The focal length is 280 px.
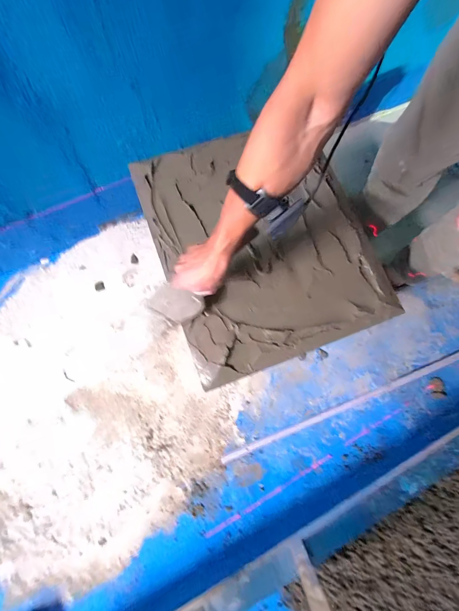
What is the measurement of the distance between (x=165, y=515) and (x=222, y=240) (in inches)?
35.26

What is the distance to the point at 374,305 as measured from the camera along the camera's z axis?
65.0 cm

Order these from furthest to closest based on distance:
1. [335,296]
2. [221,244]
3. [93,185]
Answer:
[93,185], [335,296], [221,244]

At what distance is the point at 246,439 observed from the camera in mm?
941

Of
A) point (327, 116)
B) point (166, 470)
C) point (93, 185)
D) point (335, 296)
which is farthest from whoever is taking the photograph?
point (166, 470)

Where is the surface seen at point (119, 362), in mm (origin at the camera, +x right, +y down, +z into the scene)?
(-368, 186, 988)

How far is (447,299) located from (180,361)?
1002mm

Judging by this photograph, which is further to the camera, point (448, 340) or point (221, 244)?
point (448, 340)

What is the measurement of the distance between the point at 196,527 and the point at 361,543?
1.608 ft

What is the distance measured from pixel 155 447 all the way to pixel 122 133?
94.6cm

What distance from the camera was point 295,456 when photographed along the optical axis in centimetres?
93.4

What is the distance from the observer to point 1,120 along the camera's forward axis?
0.619m

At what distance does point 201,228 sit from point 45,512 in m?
0.991

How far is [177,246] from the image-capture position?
0.656 metres

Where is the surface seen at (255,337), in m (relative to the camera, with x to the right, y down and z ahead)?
(0.062, 0.066, 0.634)

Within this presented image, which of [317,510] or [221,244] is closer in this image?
[221,244]

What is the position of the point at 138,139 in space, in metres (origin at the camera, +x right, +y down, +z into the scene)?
(-0.252, -0.476, 0.786)

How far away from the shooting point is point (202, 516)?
904mm

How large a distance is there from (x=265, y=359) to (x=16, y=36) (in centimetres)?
76.5

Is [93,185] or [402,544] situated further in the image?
[93,185]

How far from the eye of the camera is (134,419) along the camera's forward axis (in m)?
0.959

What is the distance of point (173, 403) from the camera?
0.963 m

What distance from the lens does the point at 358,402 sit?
0.948 meters
